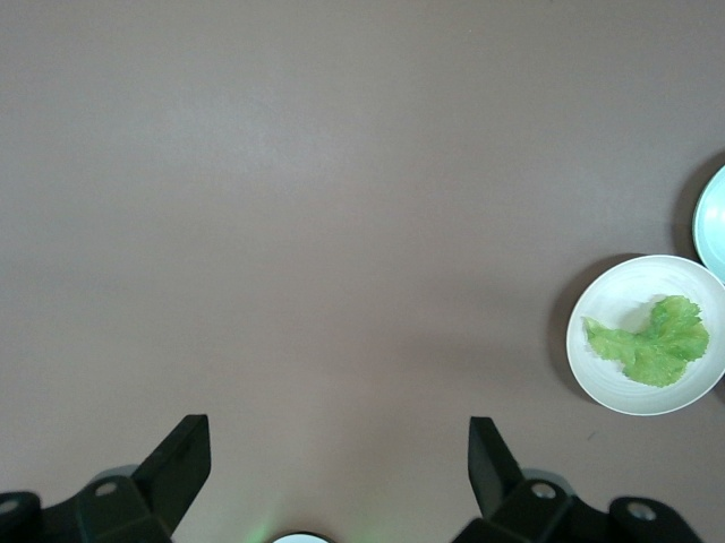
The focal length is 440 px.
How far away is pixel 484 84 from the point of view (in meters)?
0.574

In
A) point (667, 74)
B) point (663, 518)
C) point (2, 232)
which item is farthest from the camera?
point (2, 232)

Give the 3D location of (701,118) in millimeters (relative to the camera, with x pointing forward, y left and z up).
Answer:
(567, -437, 206)

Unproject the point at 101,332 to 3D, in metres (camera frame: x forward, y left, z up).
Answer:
(0.651, 0.396, -0.083)

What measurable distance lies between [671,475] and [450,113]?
0.619 metres

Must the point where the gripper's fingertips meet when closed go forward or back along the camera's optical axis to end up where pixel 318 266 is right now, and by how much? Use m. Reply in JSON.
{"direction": "forward", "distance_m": 0.457}

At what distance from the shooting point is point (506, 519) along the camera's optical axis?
9.1 centimetres

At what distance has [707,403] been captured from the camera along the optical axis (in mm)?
627

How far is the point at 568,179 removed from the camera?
58.7 cm

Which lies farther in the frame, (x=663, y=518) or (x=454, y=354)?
(x=454, y=354)

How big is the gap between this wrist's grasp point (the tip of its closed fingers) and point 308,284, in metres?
0.470

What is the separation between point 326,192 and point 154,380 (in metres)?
0.385

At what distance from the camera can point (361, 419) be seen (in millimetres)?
655

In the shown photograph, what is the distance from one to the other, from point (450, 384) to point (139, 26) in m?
0.652

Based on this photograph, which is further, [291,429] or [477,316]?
[291,429]

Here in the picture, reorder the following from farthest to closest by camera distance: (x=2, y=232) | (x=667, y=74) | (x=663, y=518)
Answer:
(x=2, y=232)
(x=667, y=74)
(x=663, y=518)

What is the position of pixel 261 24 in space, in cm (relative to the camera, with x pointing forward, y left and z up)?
(57.4, 13.8, 33.3)

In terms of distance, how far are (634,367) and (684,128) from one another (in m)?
0.326

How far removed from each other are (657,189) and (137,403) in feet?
2.650

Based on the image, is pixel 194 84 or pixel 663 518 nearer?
pixel 663 518

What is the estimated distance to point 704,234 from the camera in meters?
0.574

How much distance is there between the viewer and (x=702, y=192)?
557mm

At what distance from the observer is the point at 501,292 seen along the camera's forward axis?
61.5 cm

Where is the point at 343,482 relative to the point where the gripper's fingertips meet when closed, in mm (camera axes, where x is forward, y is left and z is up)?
(508, 24, -255)

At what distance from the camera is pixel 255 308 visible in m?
0.635

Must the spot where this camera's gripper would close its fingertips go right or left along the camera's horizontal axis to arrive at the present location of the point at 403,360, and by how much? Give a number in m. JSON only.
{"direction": "right", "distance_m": 0.065}

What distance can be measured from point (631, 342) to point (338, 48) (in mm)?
565
